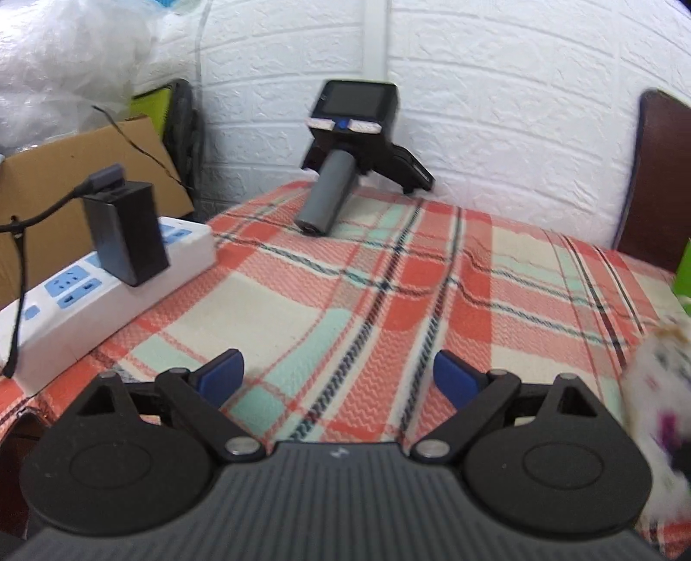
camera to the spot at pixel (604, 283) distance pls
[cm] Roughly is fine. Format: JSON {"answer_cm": 24}
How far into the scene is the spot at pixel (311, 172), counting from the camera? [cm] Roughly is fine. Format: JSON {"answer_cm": 48}
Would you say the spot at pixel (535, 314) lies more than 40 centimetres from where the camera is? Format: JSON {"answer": false}
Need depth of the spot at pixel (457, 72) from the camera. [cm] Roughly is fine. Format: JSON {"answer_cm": 33}
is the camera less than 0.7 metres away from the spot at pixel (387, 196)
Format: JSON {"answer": true}
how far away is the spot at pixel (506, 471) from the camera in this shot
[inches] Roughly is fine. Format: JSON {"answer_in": 2}
